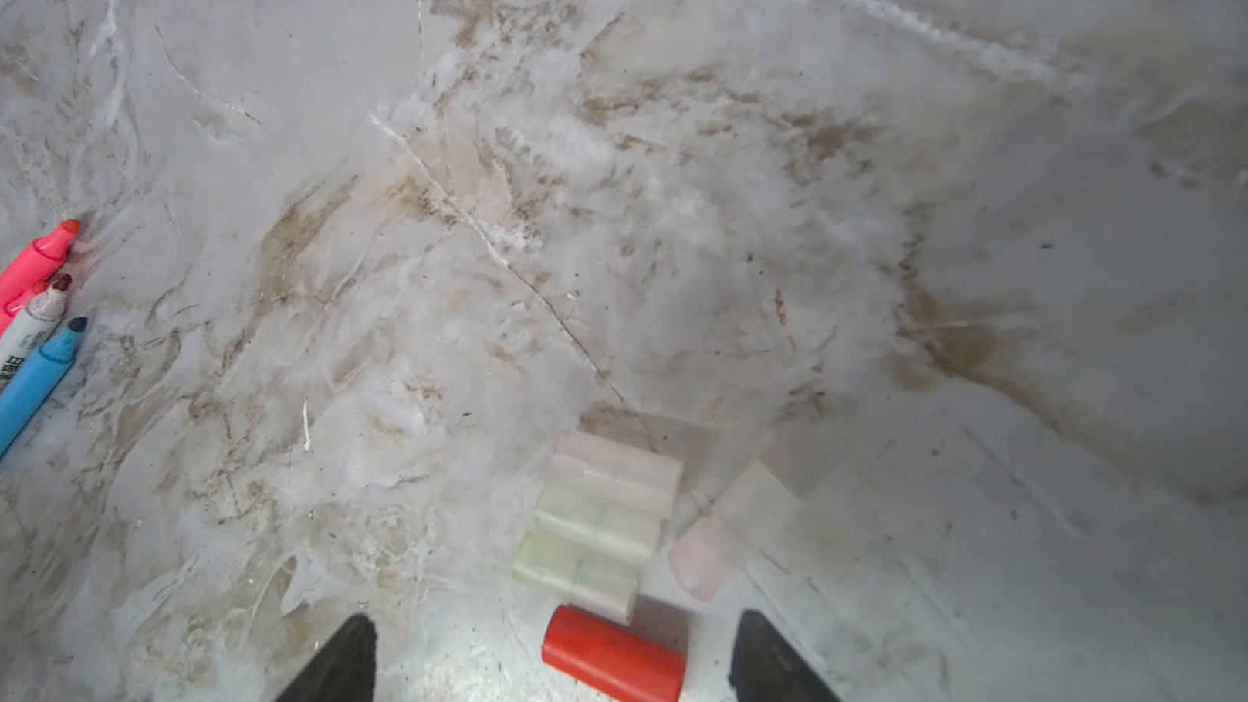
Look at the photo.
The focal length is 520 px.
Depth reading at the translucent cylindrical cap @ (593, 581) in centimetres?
14.9
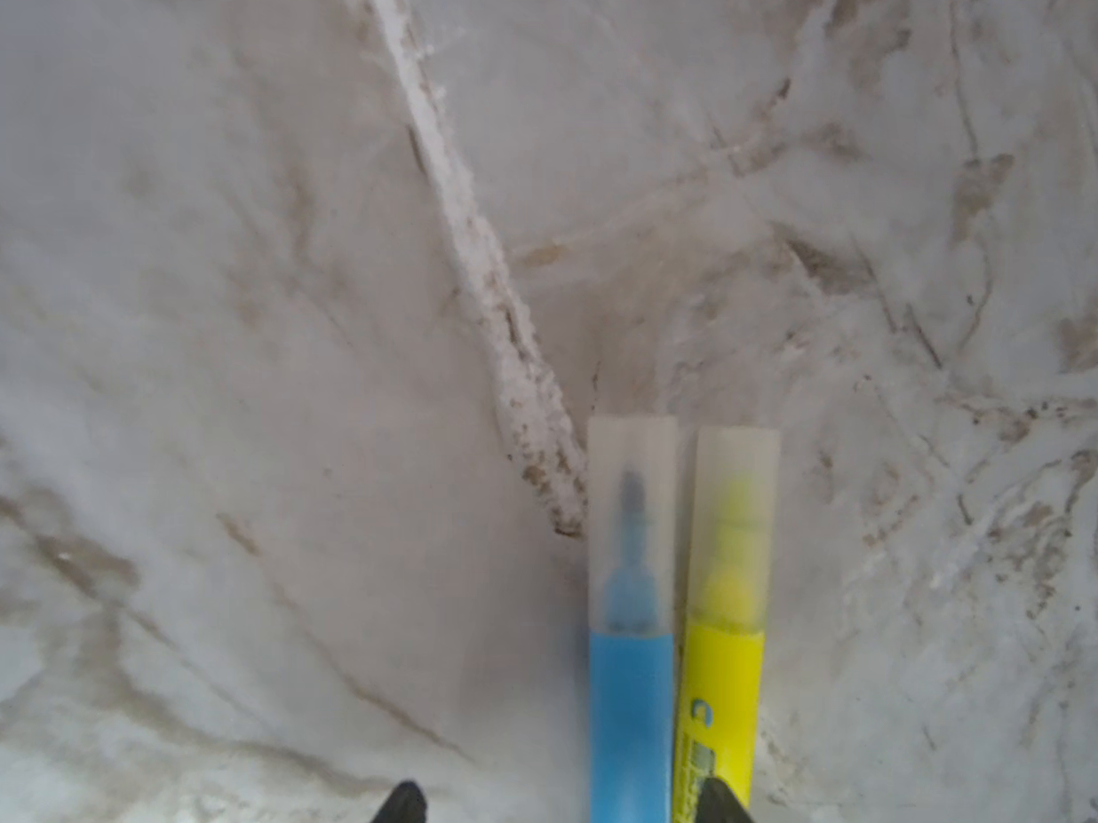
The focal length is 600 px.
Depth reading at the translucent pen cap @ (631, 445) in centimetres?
11.3
